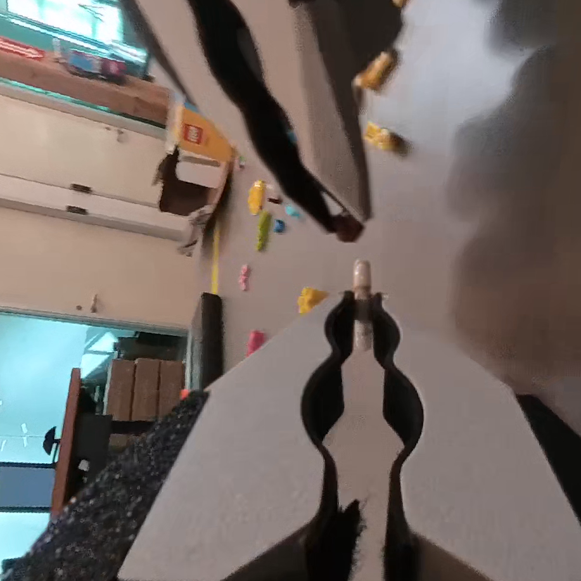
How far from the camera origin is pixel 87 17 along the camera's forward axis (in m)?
5.63

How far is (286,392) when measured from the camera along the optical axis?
9.5 centimetres

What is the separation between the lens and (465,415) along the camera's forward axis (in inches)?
3.36

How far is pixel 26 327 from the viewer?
4150mm

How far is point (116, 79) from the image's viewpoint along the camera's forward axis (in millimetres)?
3722

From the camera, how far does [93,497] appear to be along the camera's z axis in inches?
3.02

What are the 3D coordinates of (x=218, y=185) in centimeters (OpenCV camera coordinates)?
(-7.5, -11.3, 62.4)

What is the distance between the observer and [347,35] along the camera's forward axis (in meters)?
0.17

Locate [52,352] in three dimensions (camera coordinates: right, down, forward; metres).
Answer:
(-1.744, 0.523, 4.110)

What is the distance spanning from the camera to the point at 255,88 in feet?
0.60

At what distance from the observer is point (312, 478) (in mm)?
76
